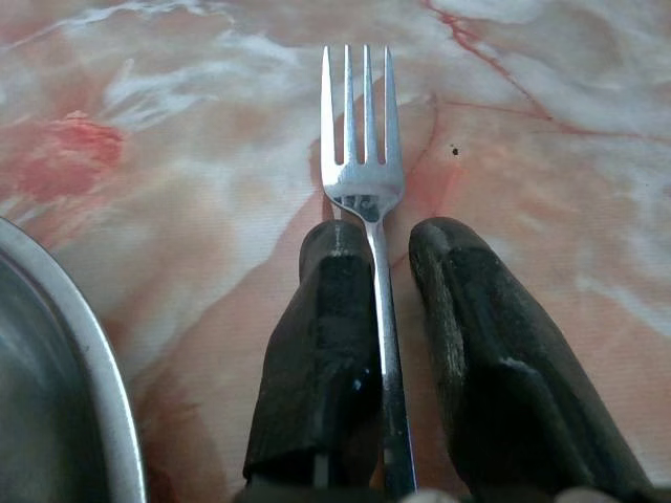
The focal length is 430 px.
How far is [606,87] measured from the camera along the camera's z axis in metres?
0.17

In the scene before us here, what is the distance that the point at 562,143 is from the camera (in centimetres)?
15.2

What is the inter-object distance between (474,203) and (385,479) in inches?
3.46

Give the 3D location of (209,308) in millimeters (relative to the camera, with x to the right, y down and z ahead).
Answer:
(-33, 17, 112)

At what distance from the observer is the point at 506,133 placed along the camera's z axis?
154 mm

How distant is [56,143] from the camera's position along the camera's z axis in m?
0.15

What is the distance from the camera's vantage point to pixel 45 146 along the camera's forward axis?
0.490 ft

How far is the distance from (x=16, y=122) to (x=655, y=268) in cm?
22.4

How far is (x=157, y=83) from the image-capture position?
6.65 inches

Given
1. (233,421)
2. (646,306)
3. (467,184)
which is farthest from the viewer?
(467,184)

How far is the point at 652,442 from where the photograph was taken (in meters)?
0.10

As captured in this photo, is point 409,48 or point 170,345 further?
point 409,48

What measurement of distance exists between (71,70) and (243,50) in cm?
7.2

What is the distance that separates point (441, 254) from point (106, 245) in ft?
0.31

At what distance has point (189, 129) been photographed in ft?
0.50

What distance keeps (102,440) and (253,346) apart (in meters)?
0.04

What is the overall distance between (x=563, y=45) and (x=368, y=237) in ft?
0.47

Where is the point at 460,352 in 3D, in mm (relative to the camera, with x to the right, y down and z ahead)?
(20, 17, 65)

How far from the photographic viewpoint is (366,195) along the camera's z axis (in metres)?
0.13

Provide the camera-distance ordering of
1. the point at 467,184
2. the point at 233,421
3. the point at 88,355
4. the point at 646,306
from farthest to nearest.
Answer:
the point at 467,184
the point at 646,306
the point at 233,421
the point at 88,355

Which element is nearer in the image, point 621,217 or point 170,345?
point 170,345

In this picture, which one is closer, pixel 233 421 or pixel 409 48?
pixel 233 421

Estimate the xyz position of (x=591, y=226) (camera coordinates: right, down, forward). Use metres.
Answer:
(0.081, -0.006, 0.131)
